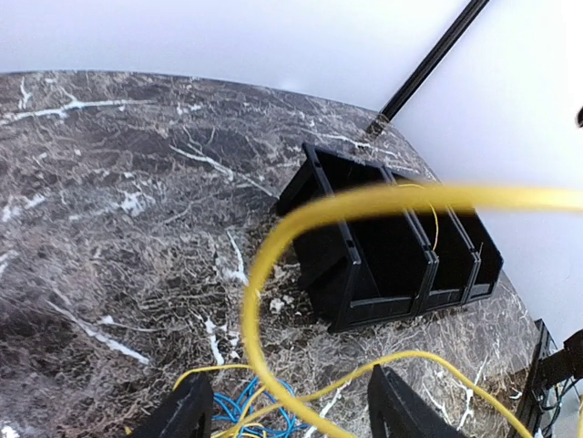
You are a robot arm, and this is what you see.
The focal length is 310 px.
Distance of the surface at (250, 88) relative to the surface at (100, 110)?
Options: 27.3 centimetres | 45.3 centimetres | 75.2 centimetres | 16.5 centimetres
27.3 centimetres
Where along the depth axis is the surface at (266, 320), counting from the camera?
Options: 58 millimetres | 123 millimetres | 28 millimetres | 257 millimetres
257 millimetres
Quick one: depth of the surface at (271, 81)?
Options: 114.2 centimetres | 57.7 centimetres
57.7 centimetres
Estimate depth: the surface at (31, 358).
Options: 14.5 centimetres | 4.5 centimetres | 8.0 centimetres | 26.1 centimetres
14.5 centimetres
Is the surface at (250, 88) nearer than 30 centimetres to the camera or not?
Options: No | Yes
No
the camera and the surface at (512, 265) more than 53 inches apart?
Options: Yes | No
No
